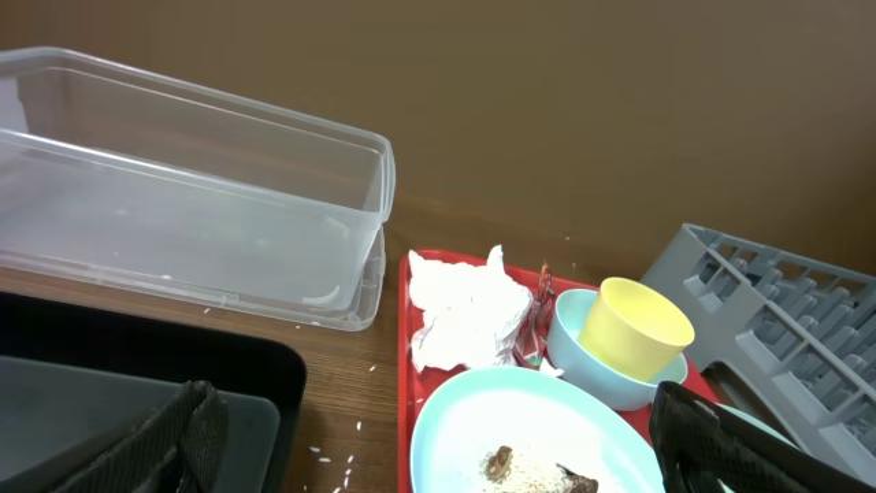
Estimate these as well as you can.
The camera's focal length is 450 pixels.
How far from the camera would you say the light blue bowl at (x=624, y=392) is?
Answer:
0.342 meters
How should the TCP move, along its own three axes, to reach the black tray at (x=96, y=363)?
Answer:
0.201 meters to the left, 0.103 meters down and 0.131 meters forward
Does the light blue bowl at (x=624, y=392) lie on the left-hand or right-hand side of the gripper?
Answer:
right
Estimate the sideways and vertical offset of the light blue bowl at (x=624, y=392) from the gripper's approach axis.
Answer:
0.144 meters to the right and 0.179 meters down
